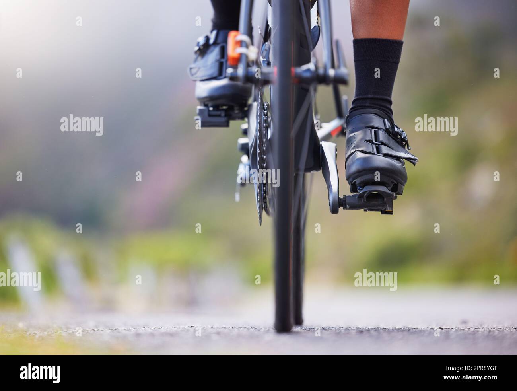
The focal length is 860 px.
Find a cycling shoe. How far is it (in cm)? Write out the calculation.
Position in the image: (376, 153)
Edges: (365, 113), (393, 192)
Apparent span = sqrt((393 - 365)^2 + (192 - 113)^2) = 84 px
Real span ≈ 11.9 cm
Distance from the camera = focal length * real span / apparent span = 860 * 11.9 / 84 = 121.8 cm
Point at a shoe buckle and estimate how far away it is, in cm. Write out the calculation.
Position in the image: (397, 134)
Edges: (384, 119), (410, 148)
Apparent span = sqrt((410 - 384)^2 + (148 - 119)^2) = 39 px
Real span ≈ 5.7 cm
Distance from the camera = focal length * real span / apparent span = 860 * 5.7 / 39 = 125.7 cm
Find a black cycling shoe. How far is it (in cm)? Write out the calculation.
Position in the image: (216, 82)
Edges: (208, 35), (225, 125)
Apparent span = sqrt((225 - 208)^2 + (125 - 35)^2) = 92 px
Real span ≈ 14.7 cm
Distance from the camera = focal length * real span / apparent span = 860 * 14.7 / 92 = 137.4 cm
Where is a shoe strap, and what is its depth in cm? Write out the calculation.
Position in the image: (377, 138)
Edges: (346, 127), (418, 158)
Apparent span = sqrt((418 - 346)^2 + (158 - 127)^2) = 78 px
Real span ≈ 11.1 cm
Distance from the camera = focal length * real span / apparent span = 860 * 11.1 / 78 = 122.4 cm
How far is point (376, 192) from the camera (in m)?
1.20
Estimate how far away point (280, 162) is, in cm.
108.8
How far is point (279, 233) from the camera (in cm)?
108.2
